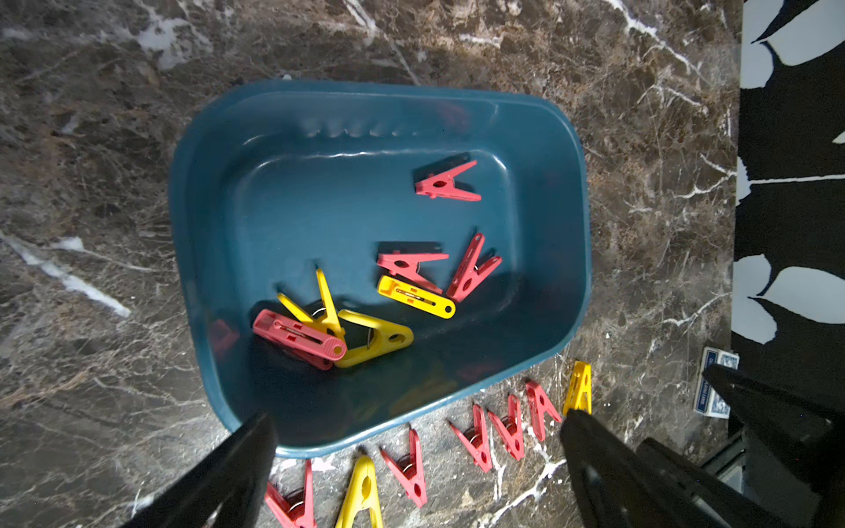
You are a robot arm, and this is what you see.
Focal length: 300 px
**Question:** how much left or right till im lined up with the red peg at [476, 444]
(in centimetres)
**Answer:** right 5.4

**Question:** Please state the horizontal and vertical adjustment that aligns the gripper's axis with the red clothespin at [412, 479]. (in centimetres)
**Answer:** left 0.2 and down 16.0

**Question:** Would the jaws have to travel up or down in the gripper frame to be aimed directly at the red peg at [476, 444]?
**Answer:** down

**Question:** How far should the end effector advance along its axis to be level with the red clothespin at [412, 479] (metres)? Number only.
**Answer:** 0.069

